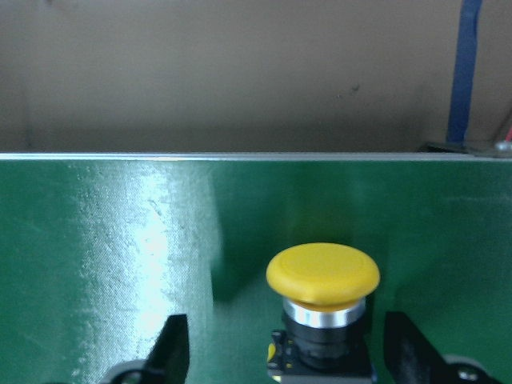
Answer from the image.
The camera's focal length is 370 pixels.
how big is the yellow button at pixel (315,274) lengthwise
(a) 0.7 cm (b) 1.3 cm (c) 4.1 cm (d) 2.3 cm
(c) 4.1 cm
